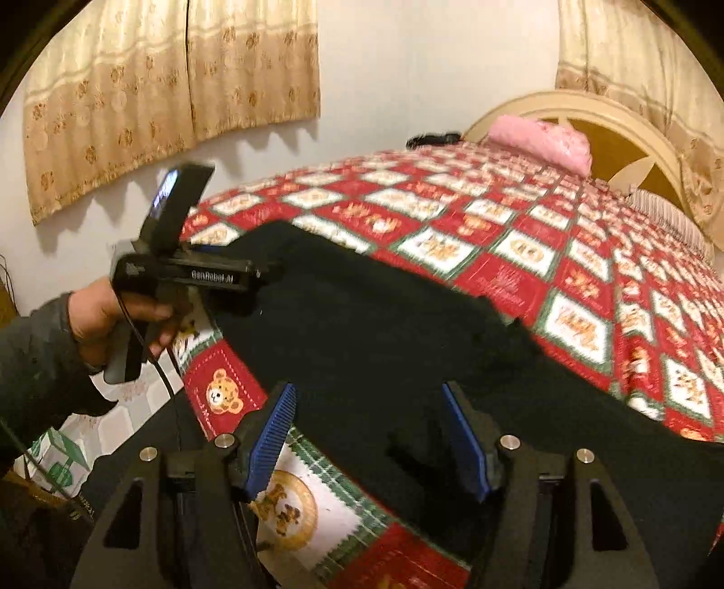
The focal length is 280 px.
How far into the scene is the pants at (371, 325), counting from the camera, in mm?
205
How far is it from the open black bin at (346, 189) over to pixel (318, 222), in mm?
open black bin not found
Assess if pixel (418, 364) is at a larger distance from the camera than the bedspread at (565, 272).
nope
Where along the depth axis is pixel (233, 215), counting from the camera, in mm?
398
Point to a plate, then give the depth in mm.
no plate in this image
